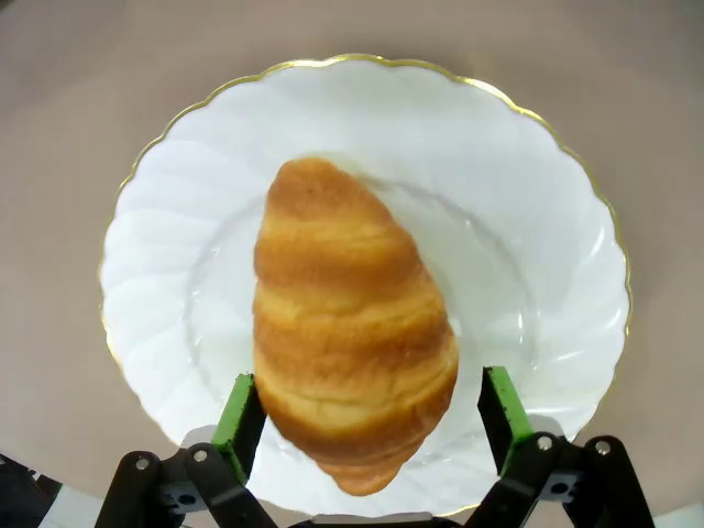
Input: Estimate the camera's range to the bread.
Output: Approximately 10.7 centimeters
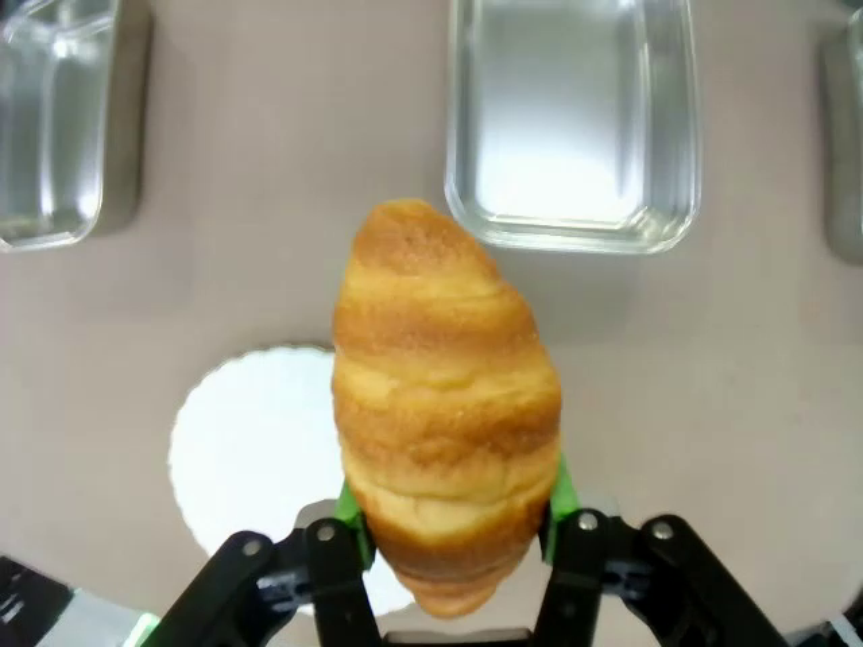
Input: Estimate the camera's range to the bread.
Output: Approximately 9.9 centimeters
